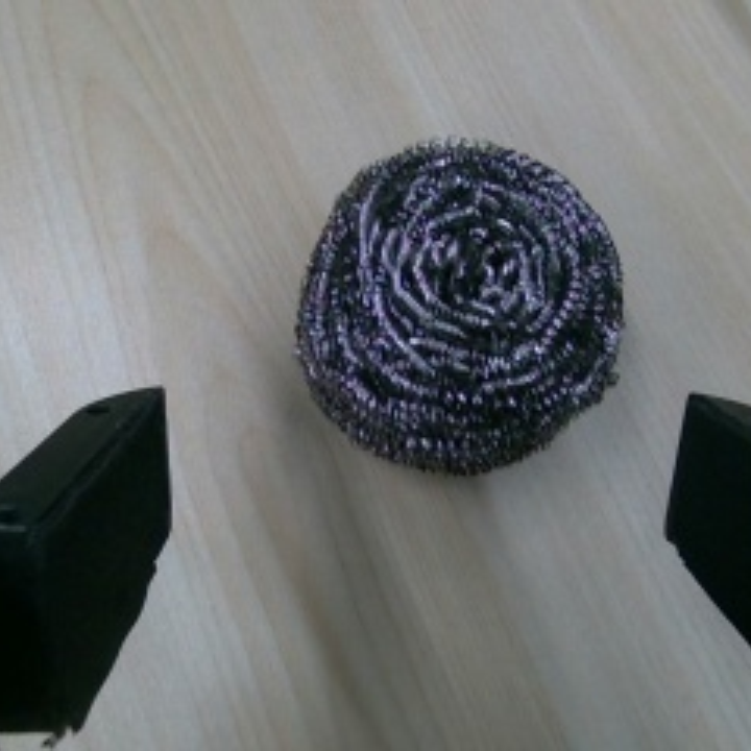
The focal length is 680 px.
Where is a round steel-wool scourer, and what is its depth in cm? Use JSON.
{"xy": [458, 308], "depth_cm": 11.6}
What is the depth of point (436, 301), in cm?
11.6
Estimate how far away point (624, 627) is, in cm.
14.3
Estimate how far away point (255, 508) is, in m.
0.146
